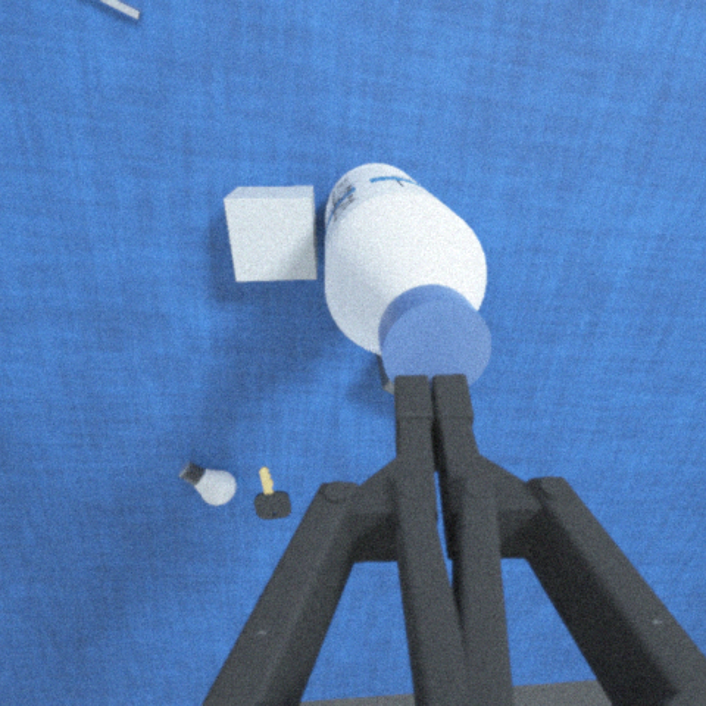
<question>How far are the fingers' ends from the bottle at (x=397, y=259)? Use centimetres. A rough figure will do.</question>
<answer>5 cm.</answer>
<question>How far are the fingers' ends from the key at (x=271, y=499)? Use centimetres. A rough figure will do.</question>
<answer>29 cm.</answer>
<question>How far are the fingers' ends from the bulb at (x=209, y=483)? Use centimetres. A rough figure will do.</question>
<answer>27 cm.</answer>
<question>How far are the fingers' ends from the block at (x=272, y=233)? Use centimetres. A rough figure will do.</question>
<answer>15 cm.</answer>
<question>How far are the fingers' ends from the surface at (x=241, y=428)? Use centimetres. A rough figure will do.</question>
<answer>25 cm.</answer>
<question>How far are the fingers' ends from the surface at (x=266, y=44)? Use centimetres. A rough figure will do.</question>
<answer>22 cm.</answer>
